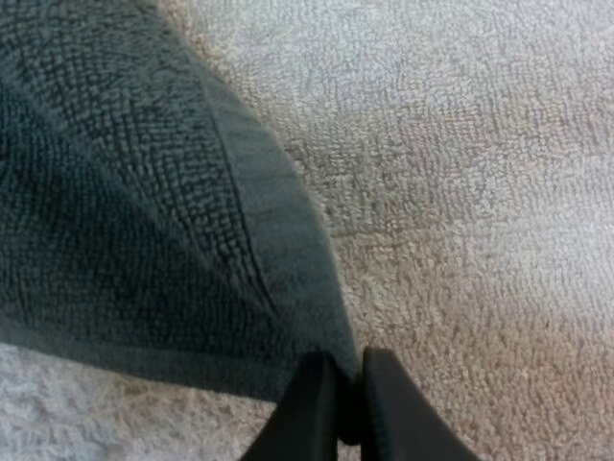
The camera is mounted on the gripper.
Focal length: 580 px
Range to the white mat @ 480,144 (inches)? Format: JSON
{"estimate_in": 7.5}
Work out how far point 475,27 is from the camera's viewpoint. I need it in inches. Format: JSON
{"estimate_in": 7.5}
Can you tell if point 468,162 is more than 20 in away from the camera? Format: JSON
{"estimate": false}
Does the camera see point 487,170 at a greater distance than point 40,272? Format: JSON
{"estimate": true}
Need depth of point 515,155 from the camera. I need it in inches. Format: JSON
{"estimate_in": 7.5}
